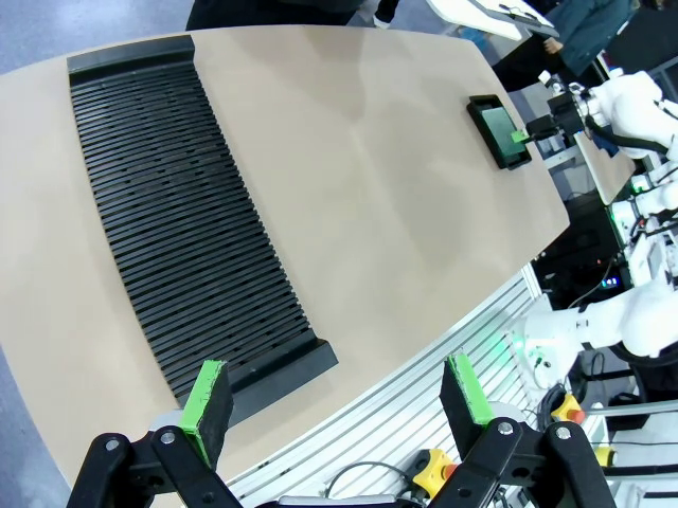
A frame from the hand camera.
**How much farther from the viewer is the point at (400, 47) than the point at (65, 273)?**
Roughly 40.1 centimeters.

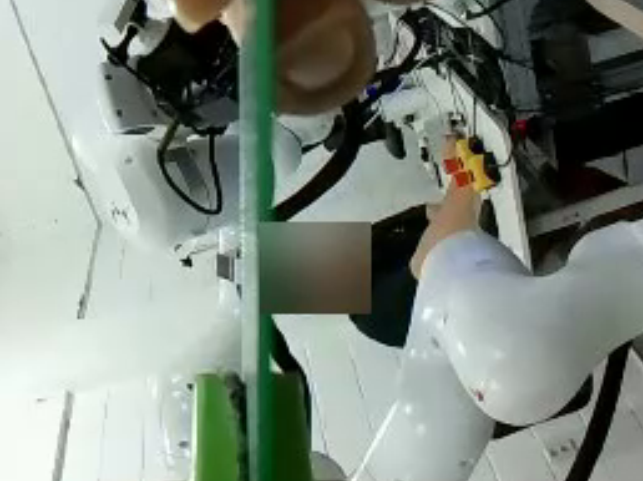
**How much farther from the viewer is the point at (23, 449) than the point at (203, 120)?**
Roughly 312.9 centimeters.

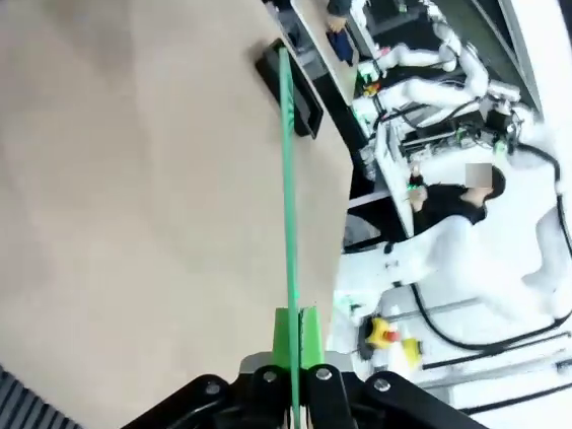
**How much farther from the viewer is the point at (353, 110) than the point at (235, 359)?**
Roughly 145.3 centimeters.

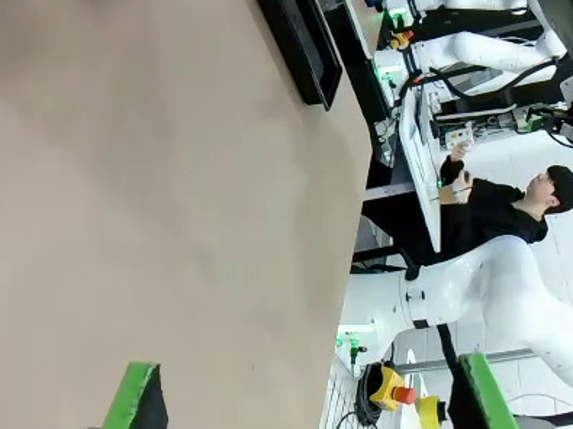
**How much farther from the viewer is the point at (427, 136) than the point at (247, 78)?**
Roughly 193.2 centimeters.

